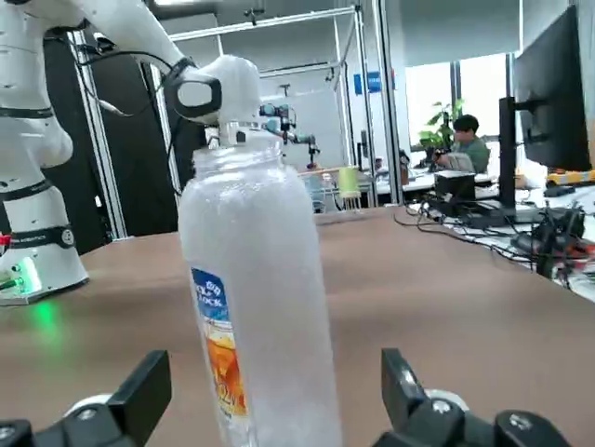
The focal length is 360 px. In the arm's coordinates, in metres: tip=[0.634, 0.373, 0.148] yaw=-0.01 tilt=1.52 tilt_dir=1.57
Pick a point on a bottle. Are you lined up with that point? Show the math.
Bottle: at (248, 235)
Where the gripper would land if lowered straight down: below the picture
Gap right in the picture: about -0.016 m
Gap up in the picture: about 0.055 m
Picture right, in the arm's axes = (cos(yaw), sin(yaw)) = (cos(-0.01), sin(-0.01)) = (1.000, -0.010)
Picture up, in the arm's axes = (-sin(yaw), cos(yaw)) = (0.010, 1.000)
Move = gap right * picture right + gap up * picture up = -0.016 * (1.000, -0.010) + 0.055 * (0.010, 1.000) = (-0.015, 0.055) m
Goal = tip + move = (0.634, 0.373) + (-0.015, 0.055) = (0.619, 0.428) m
Length of the move = sqrt((-0.015)^2 + 0.055^2) = 0.057 m
Lined up (within 0.02 m)? 0.057 >= 0.02, so no
